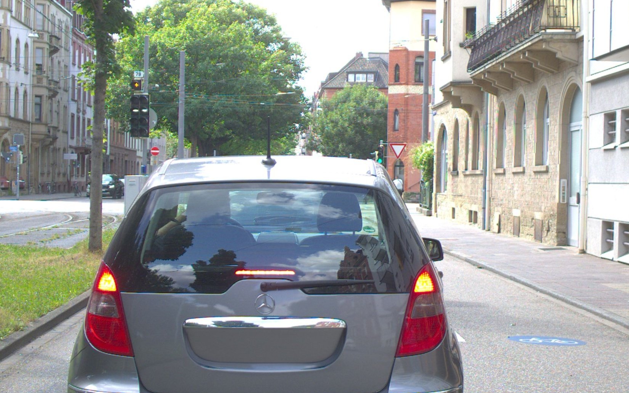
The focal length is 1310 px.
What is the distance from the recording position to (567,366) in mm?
10862

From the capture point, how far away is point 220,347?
549 centimetres

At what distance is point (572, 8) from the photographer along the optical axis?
1082 inches

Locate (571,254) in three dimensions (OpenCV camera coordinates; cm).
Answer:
(526, 118, 2671)

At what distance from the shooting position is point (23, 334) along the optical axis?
38.4 ft

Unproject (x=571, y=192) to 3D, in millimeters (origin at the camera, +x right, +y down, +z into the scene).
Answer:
(5775, -101, 29373)

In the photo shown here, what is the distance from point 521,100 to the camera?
3595 centimetres

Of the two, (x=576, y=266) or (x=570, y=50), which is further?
(x=570, y=50)

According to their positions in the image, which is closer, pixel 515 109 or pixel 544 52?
pixel 544 52

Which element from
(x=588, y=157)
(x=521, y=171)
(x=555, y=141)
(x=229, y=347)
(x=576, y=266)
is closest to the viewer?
(x=229, y=347)

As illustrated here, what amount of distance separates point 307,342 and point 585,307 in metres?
11.5

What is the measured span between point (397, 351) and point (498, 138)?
111ft

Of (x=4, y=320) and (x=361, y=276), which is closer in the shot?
(x=361, y=276)

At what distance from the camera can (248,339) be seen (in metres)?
5.40

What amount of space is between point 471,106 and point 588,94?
14.7 meters

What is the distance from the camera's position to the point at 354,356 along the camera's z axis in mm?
5519

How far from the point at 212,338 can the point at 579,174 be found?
24.7 meters

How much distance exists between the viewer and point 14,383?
9.44 m

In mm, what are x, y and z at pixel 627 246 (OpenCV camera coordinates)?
(5777, 921, 24113)

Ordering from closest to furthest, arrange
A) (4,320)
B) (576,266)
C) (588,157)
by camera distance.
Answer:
(4,320) < (576,266) < (588,157)

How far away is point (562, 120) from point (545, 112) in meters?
2.15

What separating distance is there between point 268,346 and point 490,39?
3594 centimetres

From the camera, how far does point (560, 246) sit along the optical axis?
96.1 ft
